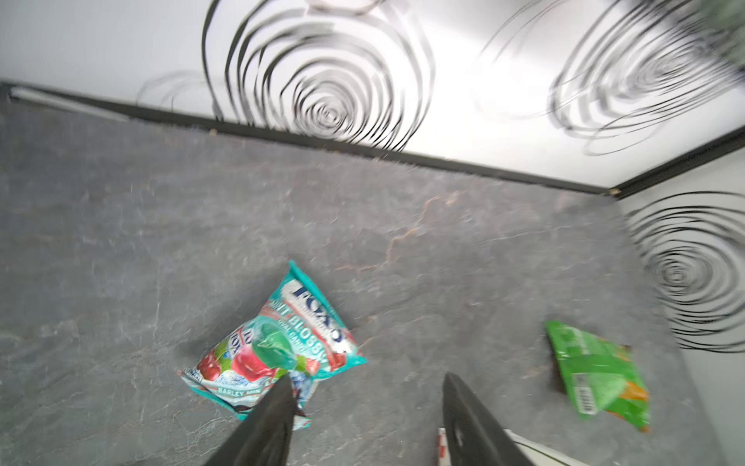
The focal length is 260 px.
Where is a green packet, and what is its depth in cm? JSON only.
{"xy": [603, 384], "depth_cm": 36.2}
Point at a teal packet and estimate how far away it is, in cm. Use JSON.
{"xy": [296, 340], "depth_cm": 24.5}
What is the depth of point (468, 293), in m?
0.404
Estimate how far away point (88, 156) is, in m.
0.294
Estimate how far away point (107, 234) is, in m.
0.276
